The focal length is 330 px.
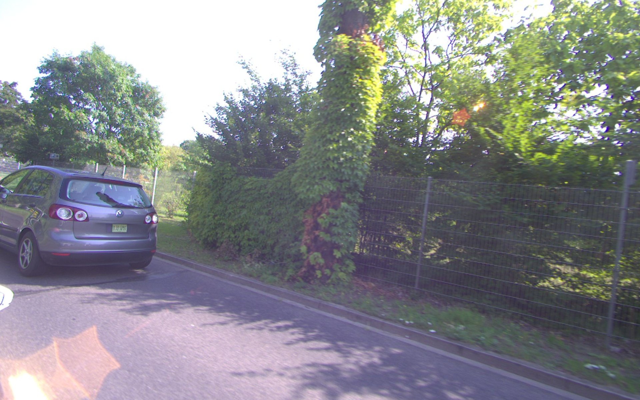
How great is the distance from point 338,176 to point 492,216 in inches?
98.8

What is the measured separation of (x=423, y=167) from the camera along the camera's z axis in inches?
276

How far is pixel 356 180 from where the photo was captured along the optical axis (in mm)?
5646

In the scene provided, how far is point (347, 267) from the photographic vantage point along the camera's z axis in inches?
235

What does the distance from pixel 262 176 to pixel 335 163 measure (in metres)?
2.89

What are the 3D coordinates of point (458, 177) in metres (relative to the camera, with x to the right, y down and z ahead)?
(2.59, -0.57, 6.23)

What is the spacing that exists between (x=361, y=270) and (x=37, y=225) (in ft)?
18.9

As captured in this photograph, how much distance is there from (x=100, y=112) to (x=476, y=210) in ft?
70.5

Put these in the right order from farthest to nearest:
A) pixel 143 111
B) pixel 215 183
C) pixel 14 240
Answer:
pixel 143 111 → pixel 215 183 → pixel 14 240

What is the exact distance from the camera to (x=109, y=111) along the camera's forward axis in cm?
2131

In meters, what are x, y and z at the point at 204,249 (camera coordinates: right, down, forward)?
(-2.84, 0.94, 8.01)

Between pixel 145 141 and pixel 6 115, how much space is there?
41800mm

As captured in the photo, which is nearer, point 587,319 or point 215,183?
point 587,319

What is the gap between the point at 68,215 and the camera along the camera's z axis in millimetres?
4219

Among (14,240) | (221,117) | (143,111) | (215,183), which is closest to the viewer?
(14,240)

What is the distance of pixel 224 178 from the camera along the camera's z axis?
8.01 m

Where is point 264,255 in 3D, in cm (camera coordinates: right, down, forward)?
(-133, 105, 768)

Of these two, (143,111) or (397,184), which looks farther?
(143,111)

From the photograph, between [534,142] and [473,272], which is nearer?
[534,142]

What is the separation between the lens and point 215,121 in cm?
852

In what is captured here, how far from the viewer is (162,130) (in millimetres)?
19575

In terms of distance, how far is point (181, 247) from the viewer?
7906 millimetres

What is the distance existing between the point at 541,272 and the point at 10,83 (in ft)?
233
